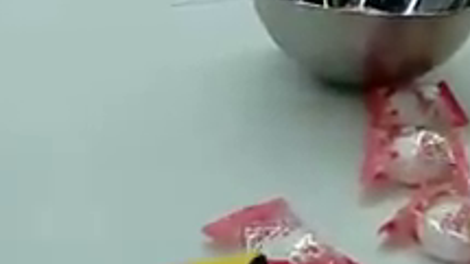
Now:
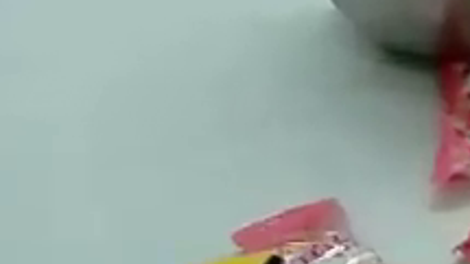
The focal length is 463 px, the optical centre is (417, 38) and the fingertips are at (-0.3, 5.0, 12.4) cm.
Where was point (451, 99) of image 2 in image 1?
[376, 117]
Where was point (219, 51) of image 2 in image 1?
[180, 87]
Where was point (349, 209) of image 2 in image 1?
[294, 204]
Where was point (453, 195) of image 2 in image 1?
[378, 191]
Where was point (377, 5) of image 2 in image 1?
[312, 44]
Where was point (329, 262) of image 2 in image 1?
[278, 240]
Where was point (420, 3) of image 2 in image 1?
[348, 40]
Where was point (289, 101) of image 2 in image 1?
[238, 126]
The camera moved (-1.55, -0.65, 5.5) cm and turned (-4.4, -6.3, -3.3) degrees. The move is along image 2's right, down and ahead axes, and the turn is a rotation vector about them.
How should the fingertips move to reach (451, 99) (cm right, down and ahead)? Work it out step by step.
Same point in image 1: (376, 117)
Lens distortion: small
With the camera's turn undone = (376, 117) rotated by (4.4, 6.3, 3.3) degrees = (424, 80)
Parallax in x = 424 - 451 = -27 px
Pixels from centre = 424 - 417 = 7 px
Depth = (focal length * move right - pixels from centre * move ahead) / parallax = (463 * (-1.55) - 7 * 5.5) / (-27) = (-717.65 - 38.5) / (-27) = -756.15 / (-27) = 28.0 cm
Right of the camera = (x - centre x) * depth / focal length = (451 - 417) * 28.0 / 463 = 2.1 cm
Down from the camera = (y - centre y) * depth / focal length = (99 - 38) * 28.0 / 463 = 3.7 cm
From the fingertips = (right, down, depth) - fingertips = (2.1, 3.7, 28.0) - (-0.3, 5.0, 12.4) = (2.4, -1.3, 15.6) cm
Is that point where the fingertips would close? no
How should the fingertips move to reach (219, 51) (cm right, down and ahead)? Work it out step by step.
Same point in image 1: (180, 87)
Lens distortion: too large to triangulate
Depth ≈ 30.3 cm
Right of the camera ≈ -13.9 cm
Down from the camera ≈ 0.9 cm
From the fingertips = (right, down, depth) - fingertips = (-13.9, 0.9, 30.3) - (-0.3, 5.0, 12.4) = (-13.6, -4.1, 17.9) cm
Is that point where the fingertips would close? no
